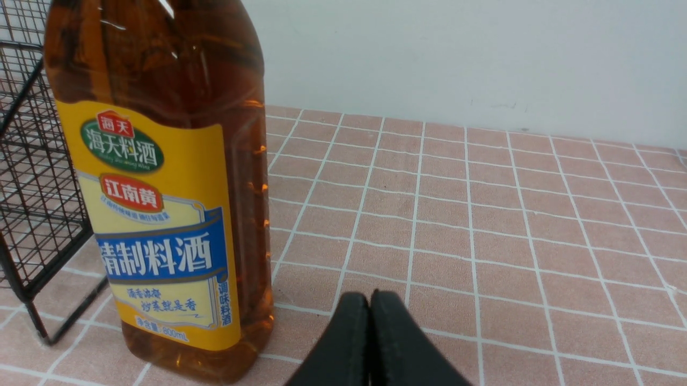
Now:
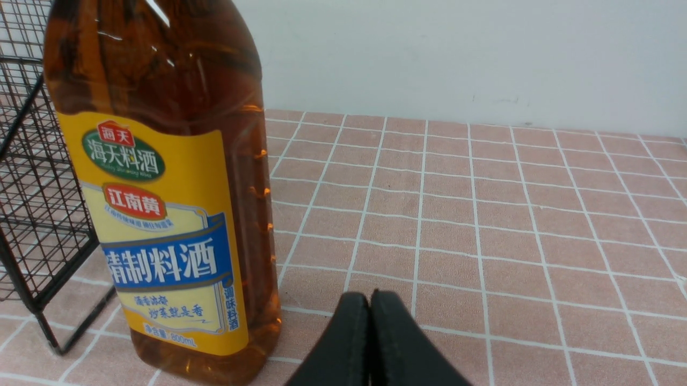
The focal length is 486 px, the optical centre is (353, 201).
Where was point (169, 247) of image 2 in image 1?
[165, 240]
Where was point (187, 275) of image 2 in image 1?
[181, 269]
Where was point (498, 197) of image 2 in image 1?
[493, 201]
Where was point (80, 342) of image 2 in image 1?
[69, 333]
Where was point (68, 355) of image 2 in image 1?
[57, 345]
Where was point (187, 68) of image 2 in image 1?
[190, 60]
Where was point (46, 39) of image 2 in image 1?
[47, 26]
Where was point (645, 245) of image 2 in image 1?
[637, 254]
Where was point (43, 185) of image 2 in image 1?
[37, 173]
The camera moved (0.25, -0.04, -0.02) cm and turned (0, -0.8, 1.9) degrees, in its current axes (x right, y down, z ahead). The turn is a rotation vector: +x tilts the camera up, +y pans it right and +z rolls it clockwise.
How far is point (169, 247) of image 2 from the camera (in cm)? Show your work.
Match in image 1: (165, 240)
Lens distortion: small
Without the rotation = (165, 240) rotated by (0, 0.8, -1.9) degrees = (174, 246)
Parallax in x = 174 - 169 = 5 px, too small to triangulate
Depth by eye: about 23.1 cm
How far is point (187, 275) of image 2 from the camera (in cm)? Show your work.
Match in image 1: (181, 269)
Lens distortion: small
Without the rotation = (181, 269) rotated by (0, 0.8, -1.9) degrees = (191, 274)
Parallax in x = 191 - 187 = 4 px, too small to triangulate
Depth by eye: about 23.9 cm
